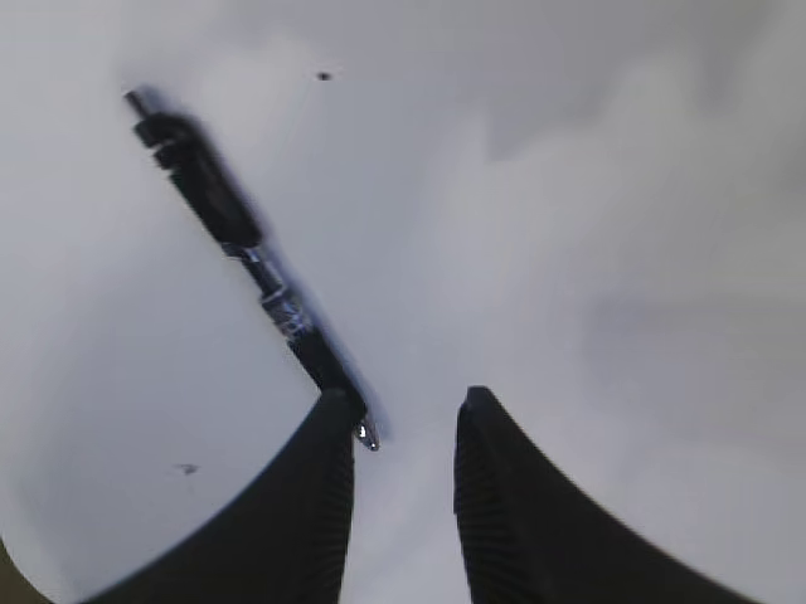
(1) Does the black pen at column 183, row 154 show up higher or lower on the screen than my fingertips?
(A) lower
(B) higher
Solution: (B) higher
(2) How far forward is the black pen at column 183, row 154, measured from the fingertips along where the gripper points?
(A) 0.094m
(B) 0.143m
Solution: (A) 0.094m
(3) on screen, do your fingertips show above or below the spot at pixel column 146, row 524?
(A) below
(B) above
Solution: (B) above
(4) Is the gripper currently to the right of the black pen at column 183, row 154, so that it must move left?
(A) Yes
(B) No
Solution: (A) Yes
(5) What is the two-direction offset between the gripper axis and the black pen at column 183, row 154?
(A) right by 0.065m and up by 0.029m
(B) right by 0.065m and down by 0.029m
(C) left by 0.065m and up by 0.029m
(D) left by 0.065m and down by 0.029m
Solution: (C) left by 0.065m and up by 0.029m
